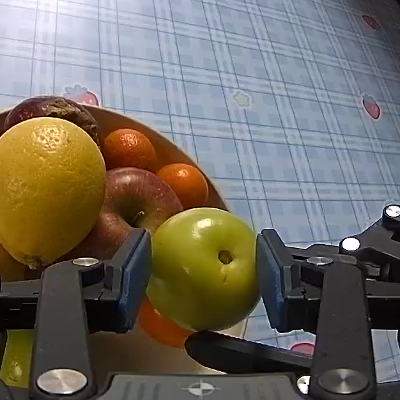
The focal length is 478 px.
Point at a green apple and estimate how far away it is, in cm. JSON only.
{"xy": [203, 267], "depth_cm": 14.2}
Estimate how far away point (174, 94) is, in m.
0.36
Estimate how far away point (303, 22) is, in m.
0.49
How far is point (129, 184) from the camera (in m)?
0.22
